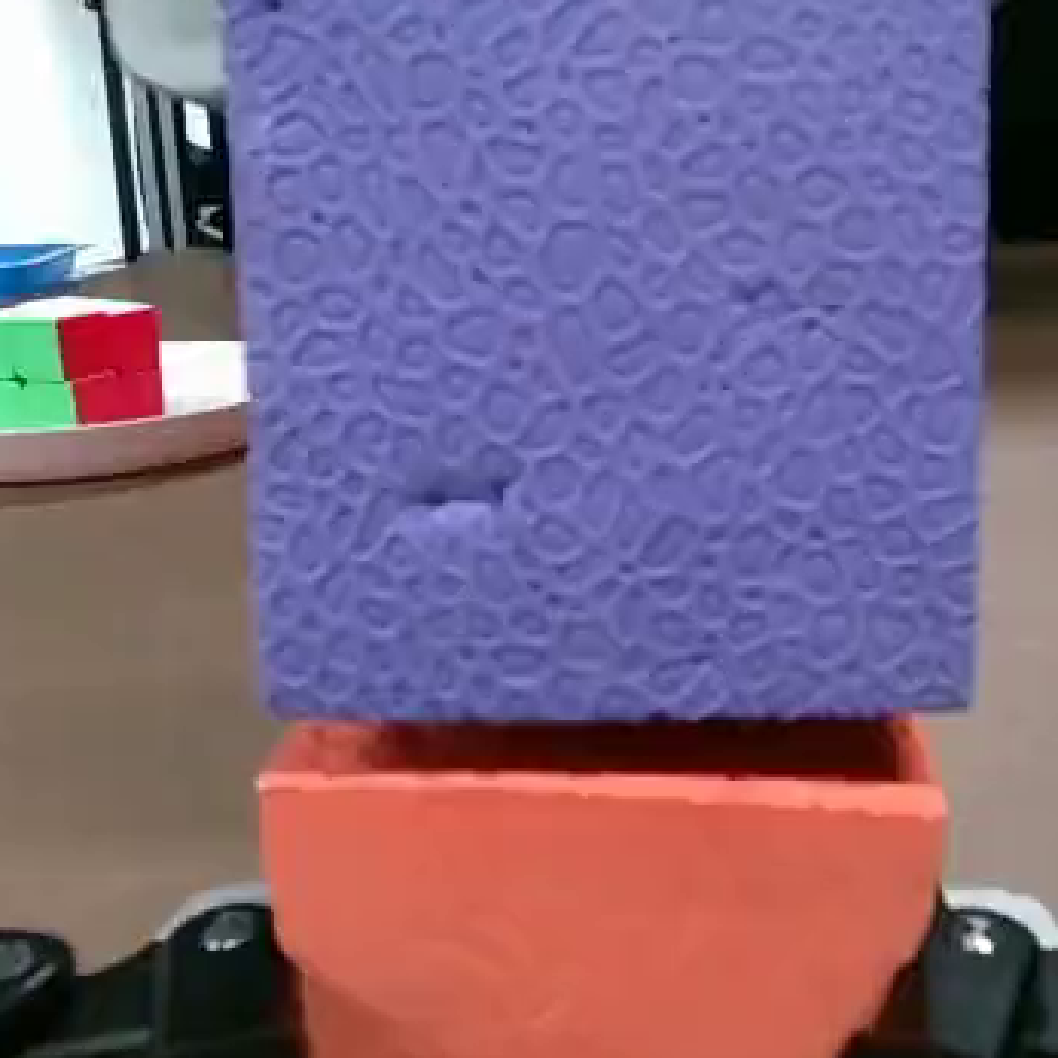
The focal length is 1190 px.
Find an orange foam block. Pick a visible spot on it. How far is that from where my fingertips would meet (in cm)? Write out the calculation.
Where the fingertips would meet: at (641, 815), depth ~ 15.6 cm
Orange foam block: at (565, 934), depth ~ 10.1 cm
Ahead = object depth - fingertip depth = 10.1 - 15.6 = -5.5 cm
Right of the fingertips ~ -0.4 cm
Down from the fingertips ~ -0.7 cm
Straight-line distance = sqrt(ahead**2 + right**2 + down**2) = sqrt((-5.5)**2 + (-0.4)**2 + (-0.7)**2) = 5.6 cm
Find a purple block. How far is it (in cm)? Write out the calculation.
Position in the image: (614, 245)
Edges: (250, 345), (979, 339)
Apparent span = sqrt((979 - 250)**2 + (345 - 339)**2) = 729 px
Real span ~ 5.5 cm
Depth = focal length * real span / apparent span = 1190 * 5.5 / 729 = 9.0 cm
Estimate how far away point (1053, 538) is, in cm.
35.3
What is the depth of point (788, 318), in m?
0.089
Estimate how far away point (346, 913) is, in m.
0.100
